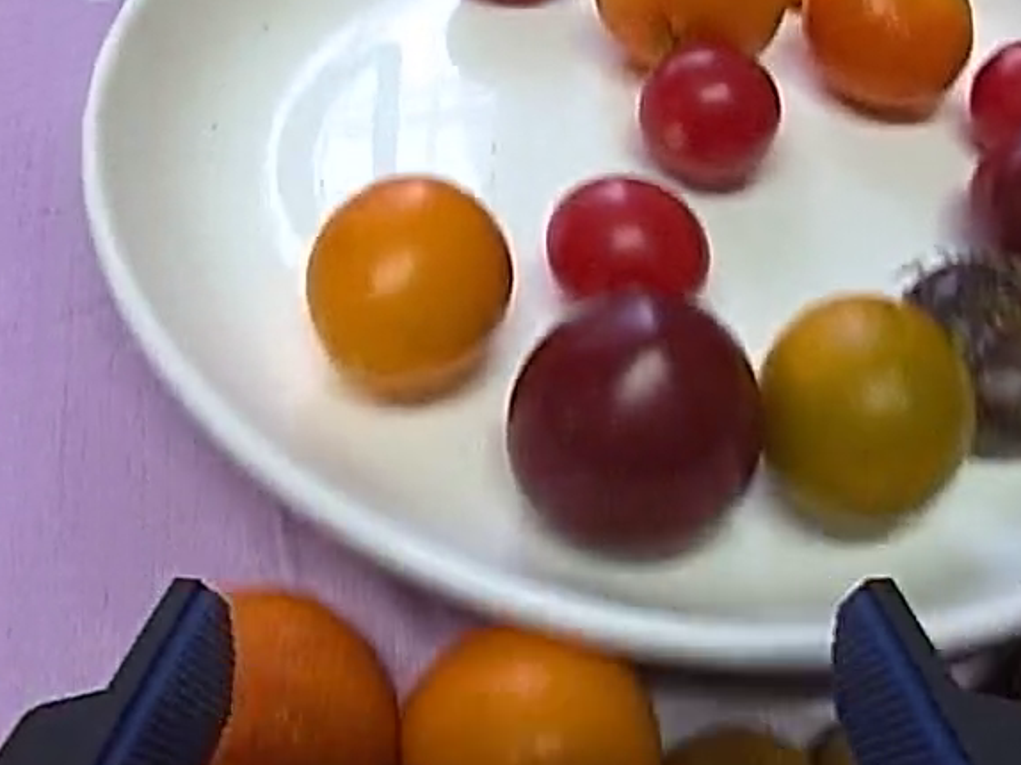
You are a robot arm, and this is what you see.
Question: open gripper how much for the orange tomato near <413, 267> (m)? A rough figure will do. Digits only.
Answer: 0.03

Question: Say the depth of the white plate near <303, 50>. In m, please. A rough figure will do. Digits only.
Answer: 0.26

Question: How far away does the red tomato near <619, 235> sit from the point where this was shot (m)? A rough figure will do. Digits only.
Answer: 0.20

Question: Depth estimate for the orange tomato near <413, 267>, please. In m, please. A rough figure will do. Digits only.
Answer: 0.18

